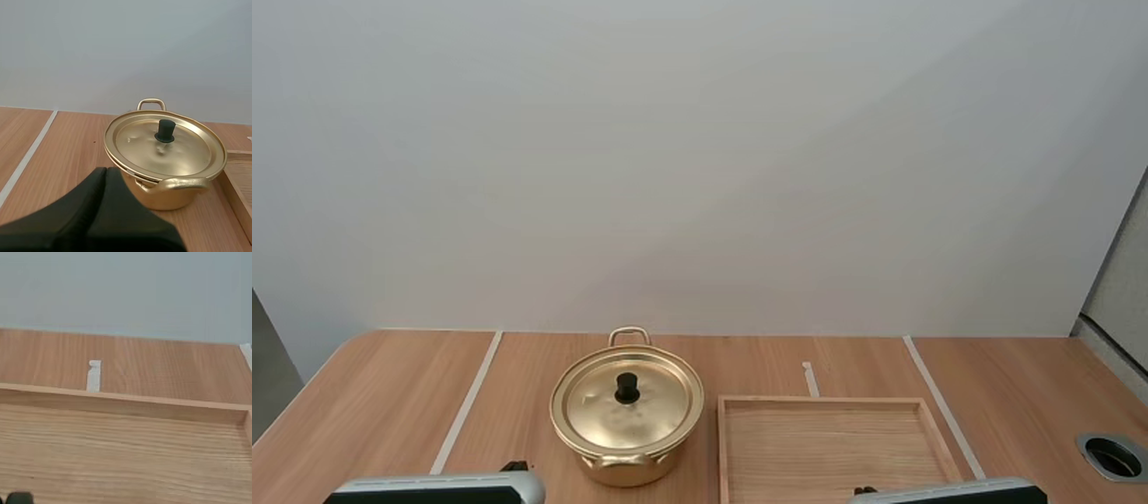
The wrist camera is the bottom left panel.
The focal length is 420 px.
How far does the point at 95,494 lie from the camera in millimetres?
273

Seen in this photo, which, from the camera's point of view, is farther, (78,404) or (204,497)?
(78,404)

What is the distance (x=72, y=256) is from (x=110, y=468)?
23.7cm

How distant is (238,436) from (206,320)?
0.174 meters

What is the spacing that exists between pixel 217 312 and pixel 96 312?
0.421 ft

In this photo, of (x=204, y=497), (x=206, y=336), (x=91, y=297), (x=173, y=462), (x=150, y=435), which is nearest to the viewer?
(x=204, y=497)

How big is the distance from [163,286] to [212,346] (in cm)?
8.8

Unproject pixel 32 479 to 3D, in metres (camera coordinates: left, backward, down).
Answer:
(0.063, -0.275, 0.068)

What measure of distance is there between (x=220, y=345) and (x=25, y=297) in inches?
8.68

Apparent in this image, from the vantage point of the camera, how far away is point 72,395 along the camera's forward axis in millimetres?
338

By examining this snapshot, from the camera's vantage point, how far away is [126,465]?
30.0cm

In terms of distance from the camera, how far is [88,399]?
0.341 meters

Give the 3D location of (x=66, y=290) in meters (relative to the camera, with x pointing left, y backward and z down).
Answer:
(0.065, -0.454, -0.094)

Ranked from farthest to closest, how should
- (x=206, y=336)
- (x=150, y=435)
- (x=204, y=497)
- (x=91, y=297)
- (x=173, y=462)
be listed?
(x=206, y=336)
(x=91, y=297)
(x=150, y=435)
(x=173, y=462)
(x=204, y=497)

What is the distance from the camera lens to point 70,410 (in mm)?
344

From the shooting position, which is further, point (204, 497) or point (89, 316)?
point (89, 316)

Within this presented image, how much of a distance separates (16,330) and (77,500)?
263 millimetres

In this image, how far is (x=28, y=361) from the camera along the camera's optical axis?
41.8 centimetres

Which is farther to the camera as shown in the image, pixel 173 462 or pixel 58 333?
pixel 58 333

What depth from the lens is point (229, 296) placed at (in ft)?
1.525

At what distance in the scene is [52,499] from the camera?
26.4 centimetres

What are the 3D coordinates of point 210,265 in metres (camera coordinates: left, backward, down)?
(-0.082, -0.446, -0.112)

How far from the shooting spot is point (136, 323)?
47.8 centimetres
